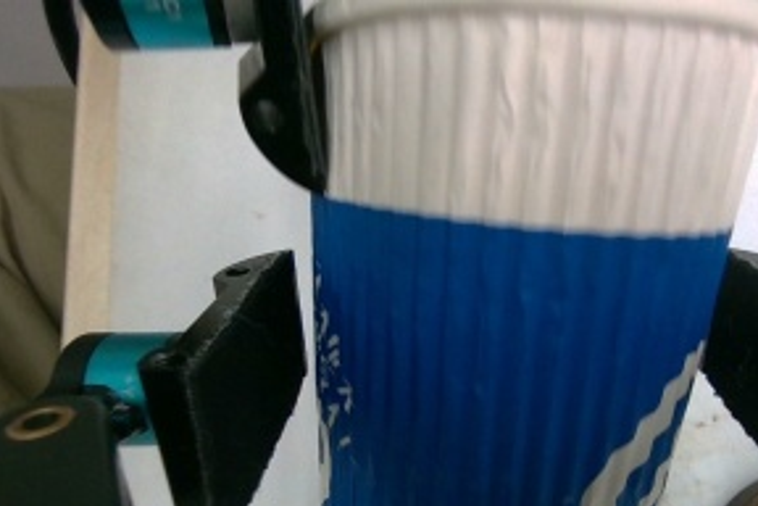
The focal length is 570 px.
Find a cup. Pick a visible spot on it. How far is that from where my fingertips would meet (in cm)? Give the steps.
Where the fingertips would meet: pixel (503, 348), depth ≈ 11.2 cm
Cup: pixel (519, 396), depth ≈ 6.3 cm
Ahead = object depth − fingertip depth = 6.3 − 11.2 = -4.9 cm
Right of the fingertips ≈ -0.2 cm
Down from the fingertips ≈ 0.2 cm
Distance = √(ahead² + right² + down²) = √((-4.9)² + (-0.2)² + 0.2²) = 4.9 cm
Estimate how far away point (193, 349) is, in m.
0.065
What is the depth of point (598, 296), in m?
0.060
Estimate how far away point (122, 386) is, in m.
0.067
